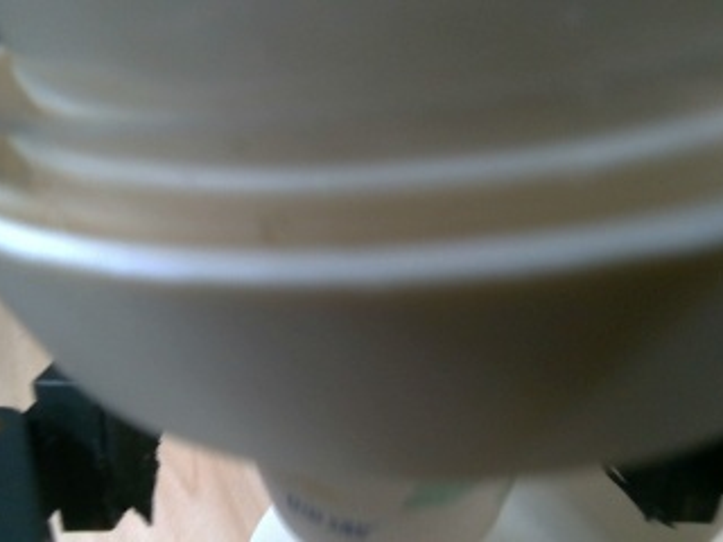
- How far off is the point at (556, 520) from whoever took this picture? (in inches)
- 6.5 inches or so.
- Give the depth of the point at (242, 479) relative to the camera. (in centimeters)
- It's roughly 20.9 centimeters from the lens.
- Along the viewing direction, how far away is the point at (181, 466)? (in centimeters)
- Close to 21.6 centimeters.
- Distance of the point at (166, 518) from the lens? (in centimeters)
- Around 19.8 centimeters.
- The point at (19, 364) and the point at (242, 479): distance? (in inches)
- That's roughly 6.4 inches.
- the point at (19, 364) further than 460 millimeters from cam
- no
